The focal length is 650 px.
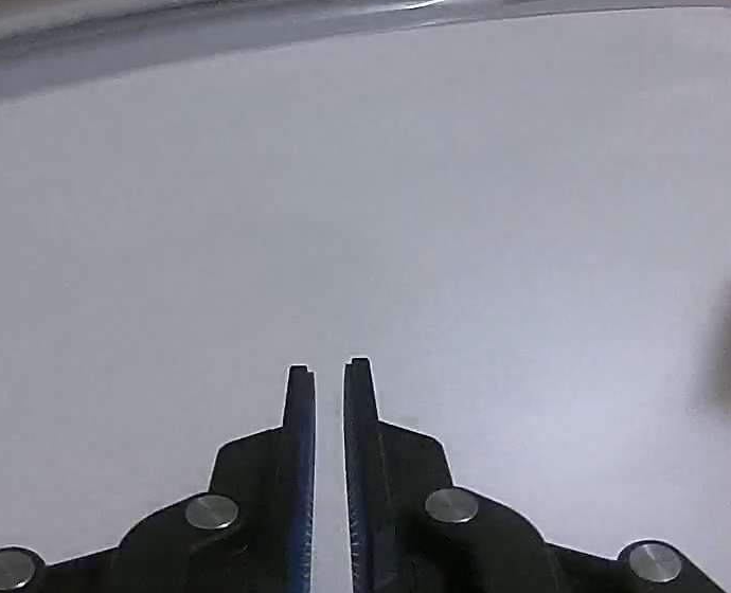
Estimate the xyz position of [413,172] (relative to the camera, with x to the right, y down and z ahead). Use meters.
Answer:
(0.017, -0.043, 0.222)

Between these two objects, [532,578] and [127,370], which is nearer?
[532,578]

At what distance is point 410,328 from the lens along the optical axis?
0.605 feet

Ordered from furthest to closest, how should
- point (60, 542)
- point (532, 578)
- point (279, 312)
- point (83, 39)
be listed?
point (83, 39), point (279, 312), point (60, 542), point (532, 578)

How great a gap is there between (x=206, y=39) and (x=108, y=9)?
4.8cm

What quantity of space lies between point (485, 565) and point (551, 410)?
0.357 ft

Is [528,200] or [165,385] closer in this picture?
[165,385]

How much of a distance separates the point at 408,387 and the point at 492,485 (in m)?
0.04

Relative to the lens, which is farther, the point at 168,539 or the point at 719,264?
the point at 719,264

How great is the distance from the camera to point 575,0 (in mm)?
324

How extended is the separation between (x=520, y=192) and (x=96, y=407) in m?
0.15

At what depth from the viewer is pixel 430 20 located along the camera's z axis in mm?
288

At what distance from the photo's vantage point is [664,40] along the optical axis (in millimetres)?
315

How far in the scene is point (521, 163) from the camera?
232 mm

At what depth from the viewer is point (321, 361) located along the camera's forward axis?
175 mm

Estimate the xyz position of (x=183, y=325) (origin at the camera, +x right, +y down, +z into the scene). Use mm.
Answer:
(-50, 9, 175)

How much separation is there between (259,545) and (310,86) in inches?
7.94

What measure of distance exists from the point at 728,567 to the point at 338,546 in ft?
0.35

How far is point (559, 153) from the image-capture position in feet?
0.78

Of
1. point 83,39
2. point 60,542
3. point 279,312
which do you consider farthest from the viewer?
point 83,39

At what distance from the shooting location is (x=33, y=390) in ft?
0.51

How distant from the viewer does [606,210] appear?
22.4cm

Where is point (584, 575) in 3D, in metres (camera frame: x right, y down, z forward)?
(0.028, 0.036, 0.075)
